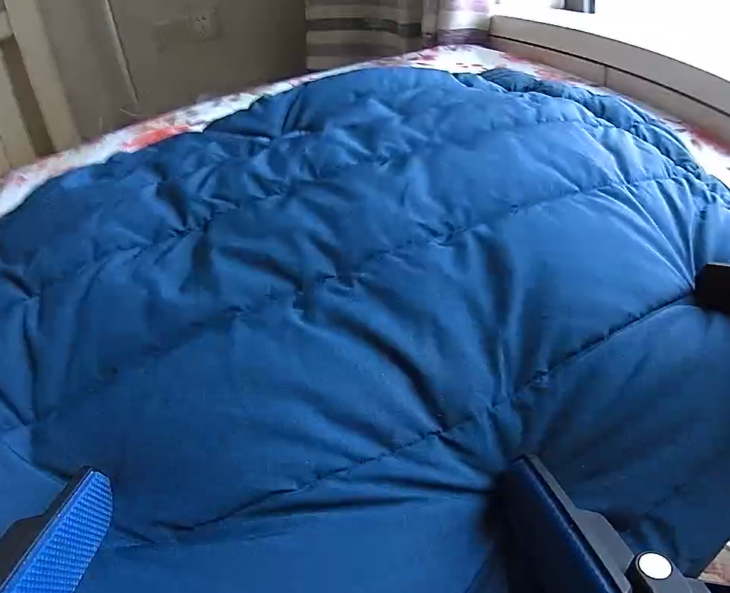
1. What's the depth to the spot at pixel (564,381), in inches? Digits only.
4.7
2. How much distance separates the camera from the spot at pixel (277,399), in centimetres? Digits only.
10.9
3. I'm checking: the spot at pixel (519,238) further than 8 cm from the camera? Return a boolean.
True
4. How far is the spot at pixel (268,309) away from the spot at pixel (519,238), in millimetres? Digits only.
79
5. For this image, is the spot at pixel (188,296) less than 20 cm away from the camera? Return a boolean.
True
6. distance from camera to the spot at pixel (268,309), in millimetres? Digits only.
126
